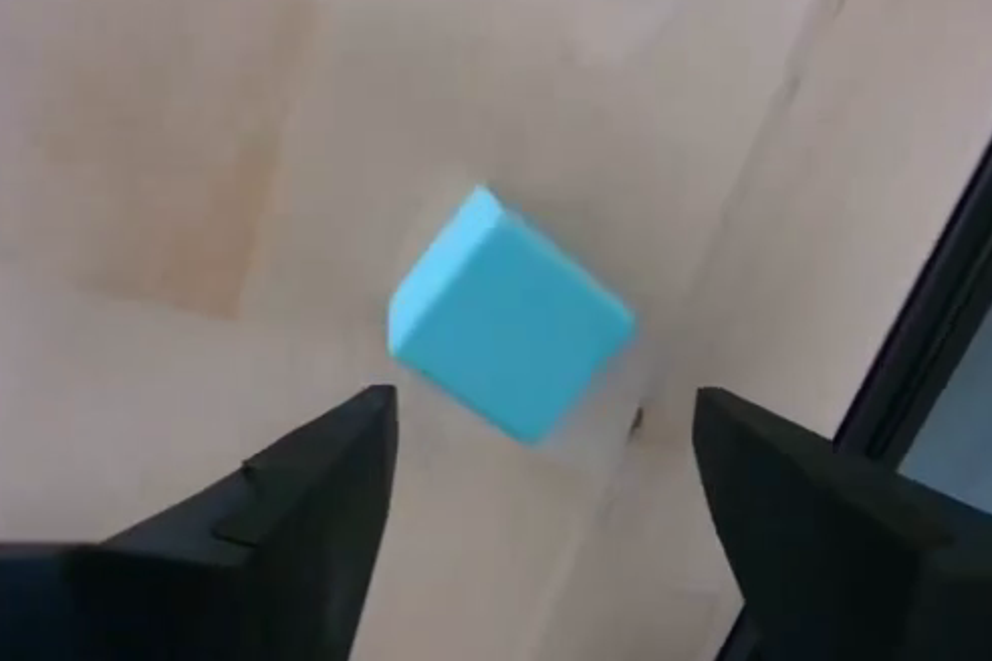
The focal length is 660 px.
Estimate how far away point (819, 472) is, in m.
0.08
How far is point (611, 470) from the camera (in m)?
0.16
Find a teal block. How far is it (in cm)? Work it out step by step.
Pixel: (509, 323)
Edges: (448, 392), (562, 251)
Size in pixels = √((562 − 448)² + (392 − 251)²) = 181 px
Actual size ≈ 3.0 cm
Distance from the camera = focal length × actual size ÷ size in pixels = 660 × 3.0 ÷ 181 = 10.9 cm
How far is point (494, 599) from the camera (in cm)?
16.6
